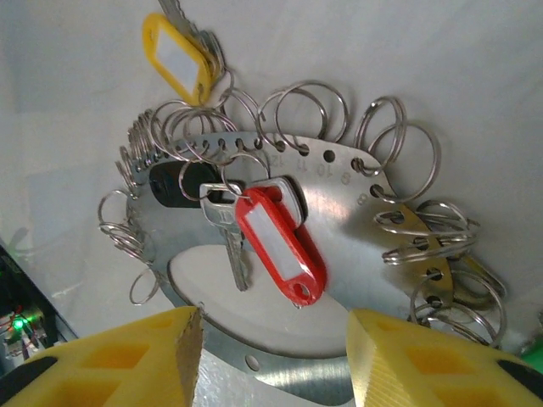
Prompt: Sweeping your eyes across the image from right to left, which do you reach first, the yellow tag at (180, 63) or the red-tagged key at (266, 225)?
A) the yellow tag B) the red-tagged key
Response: B)

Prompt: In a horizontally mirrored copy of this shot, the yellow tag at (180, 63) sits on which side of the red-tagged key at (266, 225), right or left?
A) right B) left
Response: A)

